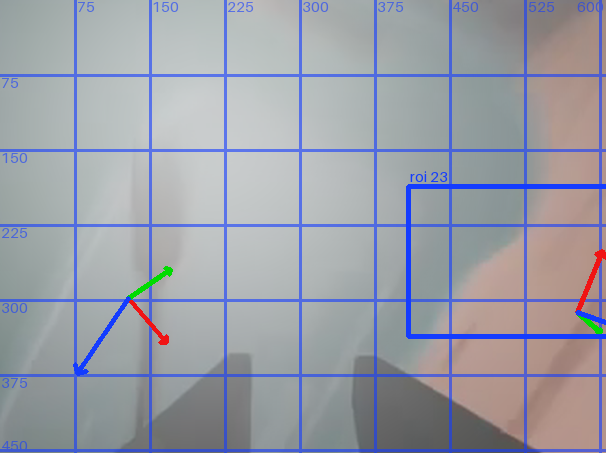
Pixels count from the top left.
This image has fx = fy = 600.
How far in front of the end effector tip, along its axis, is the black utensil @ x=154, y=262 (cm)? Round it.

18

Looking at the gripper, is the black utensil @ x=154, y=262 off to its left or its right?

left

